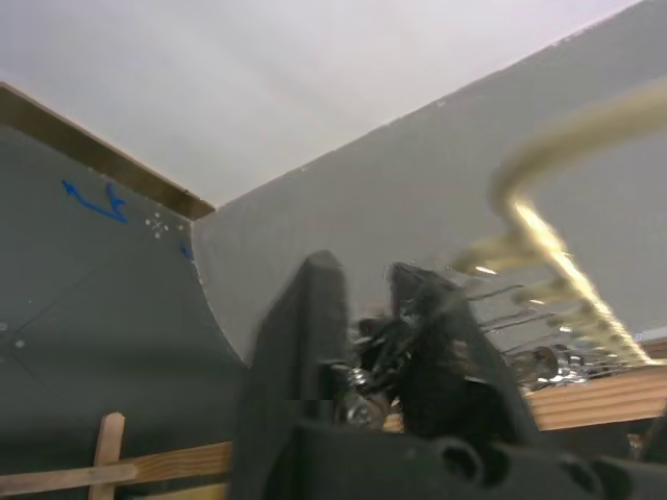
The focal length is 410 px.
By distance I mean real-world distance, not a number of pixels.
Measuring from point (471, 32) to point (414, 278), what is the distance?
0.715 metres

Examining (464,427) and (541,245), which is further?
(541,245)

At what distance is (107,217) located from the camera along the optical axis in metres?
0.818

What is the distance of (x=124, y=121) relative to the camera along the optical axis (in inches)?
29.15

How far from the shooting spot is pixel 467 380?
0.221 feet

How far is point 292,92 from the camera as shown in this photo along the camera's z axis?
2.366 feet

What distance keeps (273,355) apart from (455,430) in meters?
0.034

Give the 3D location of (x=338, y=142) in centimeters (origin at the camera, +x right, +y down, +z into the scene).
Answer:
(0.5, -22.6, 83.6)

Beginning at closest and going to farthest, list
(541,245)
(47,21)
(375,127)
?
(541,245)
(47,21)
(375,127)

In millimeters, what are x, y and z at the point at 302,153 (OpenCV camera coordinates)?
(-69, -207, 853)

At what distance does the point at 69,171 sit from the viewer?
0.795 m

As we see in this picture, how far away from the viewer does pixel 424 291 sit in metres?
0.086

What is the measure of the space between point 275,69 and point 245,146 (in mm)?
191

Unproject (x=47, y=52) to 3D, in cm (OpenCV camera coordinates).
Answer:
(-44.3, -30.8, 61.4)

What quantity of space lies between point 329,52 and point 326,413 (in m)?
0.703

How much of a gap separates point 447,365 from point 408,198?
0.723 metres

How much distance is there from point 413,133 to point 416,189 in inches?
4.14

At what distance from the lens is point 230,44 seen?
629mm

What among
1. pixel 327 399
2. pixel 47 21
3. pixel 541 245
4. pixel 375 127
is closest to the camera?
pixel 327 399

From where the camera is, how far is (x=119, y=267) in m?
0.786

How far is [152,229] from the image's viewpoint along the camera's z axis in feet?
2.943

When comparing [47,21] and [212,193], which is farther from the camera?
[212,193]

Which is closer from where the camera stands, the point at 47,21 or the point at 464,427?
the point at 464,427
